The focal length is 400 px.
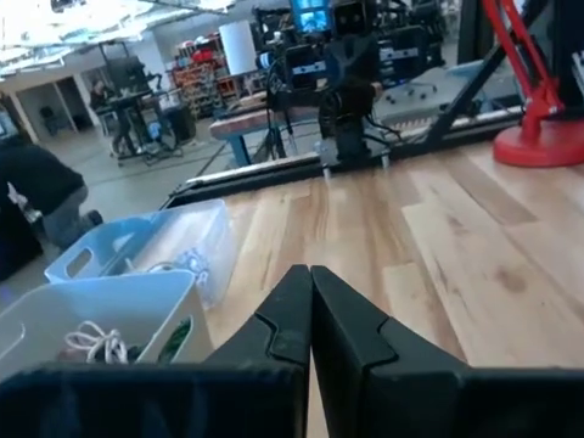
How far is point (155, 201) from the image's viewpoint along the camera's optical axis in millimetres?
3562

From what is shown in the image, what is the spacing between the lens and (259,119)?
1780mm

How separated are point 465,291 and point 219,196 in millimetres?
544

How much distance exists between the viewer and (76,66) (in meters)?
4.798

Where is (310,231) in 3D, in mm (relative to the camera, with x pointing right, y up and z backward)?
(25, -18, -547)

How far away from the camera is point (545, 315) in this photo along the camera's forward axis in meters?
0.312

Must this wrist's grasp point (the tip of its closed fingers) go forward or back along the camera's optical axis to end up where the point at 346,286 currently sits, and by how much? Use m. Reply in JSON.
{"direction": "back", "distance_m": 0.019}

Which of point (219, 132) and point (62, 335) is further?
point (219, 132)

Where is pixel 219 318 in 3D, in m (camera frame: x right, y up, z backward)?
(-0.077, -0.105, -0.412)

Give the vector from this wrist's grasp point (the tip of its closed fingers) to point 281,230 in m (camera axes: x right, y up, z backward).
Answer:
(-0.021, 0.003, -0.466)

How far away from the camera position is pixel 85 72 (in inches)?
190.28

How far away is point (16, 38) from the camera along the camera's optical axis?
4.536m

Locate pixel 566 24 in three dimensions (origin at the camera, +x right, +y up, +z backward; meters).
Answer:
(0.425, 0.301, -0.625)

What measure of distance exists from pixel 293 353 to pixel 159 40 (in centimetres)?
549.0

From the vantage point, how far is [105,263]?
52.9 cm

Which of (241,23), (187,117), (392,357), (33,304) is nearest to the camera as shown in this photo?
(392,357)

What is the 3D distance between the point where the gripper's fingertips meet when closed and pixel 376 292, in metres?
0.295

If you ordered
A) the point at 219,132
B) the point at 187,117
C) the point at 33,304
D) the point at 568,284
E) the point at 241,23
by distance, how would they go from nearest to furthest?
the point at 568,284 < the point at 33,304 < the point at 219,132 < the point at 241,23 < the point at 187,117

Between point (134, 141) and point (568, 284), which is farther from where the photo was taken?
point (134, 141)

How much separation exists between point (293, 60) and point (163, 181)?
3765 mm

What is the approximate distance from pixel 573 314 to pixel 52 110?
18.977ft

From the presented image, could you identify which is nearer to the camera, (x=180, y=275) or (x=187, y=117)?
(x=180, y=275)

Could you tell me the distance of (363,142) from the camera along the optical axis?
72.8 centimetres

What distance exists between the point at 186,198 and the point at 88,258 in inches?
12.78

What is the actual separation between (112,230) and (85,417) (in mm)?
558

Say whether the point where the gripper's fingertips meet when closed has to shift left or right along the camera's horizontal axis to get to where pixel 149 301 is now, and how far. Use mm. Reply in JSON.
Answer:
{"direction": "left", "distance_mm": 140}

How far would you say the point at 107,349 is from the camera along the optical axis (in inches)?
11.61
